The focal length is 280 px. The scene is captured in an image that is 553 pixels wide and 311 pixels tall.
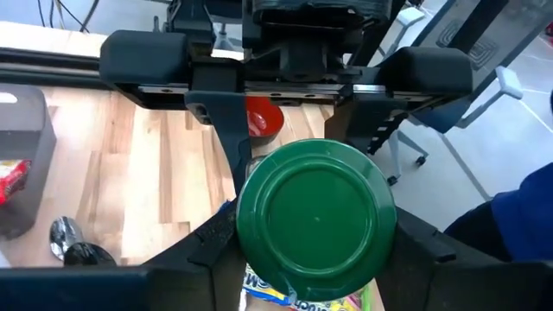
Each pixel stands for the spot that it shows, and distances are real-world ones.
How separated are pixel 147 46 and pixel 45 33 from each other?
2.107 ft

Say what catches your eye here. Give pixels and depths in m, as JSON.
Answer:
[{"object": "green lid", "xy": [315, 219], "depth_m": 0.077}]

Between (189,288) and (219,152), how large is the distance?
475mm

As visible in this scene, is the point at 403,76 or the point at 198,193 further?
the point at 198,193

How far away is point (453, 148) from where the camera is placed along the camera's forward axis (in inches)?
90.61

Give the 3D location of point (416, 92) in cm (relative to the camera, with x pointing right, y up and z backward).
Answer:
(7.2, 3.4, -14.6)

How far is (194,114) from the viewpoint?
6.18 inches

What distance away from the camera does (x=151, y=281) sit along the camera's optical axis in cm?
3.6

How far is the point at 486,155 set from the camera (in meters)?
2.381

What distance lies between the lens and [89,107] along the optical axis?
1.617ft

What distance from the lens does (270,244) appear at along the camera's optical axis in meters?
0.075

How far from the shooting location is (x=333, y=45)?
0.140m

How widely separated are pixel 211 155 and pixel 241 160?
14.70 inches

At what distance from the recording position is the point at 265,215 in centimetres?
7.6

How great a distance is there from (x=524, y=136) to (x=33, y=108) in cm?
369.9

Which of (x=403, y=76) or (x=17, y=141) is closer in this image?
(x=403, y=76)

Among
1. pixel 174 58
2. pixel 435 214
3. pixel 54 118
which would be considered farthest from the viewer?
pixel 435 214

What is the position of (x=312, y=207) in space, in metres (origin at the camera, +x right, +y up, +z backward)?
(0.009, -0.014, -0.077)
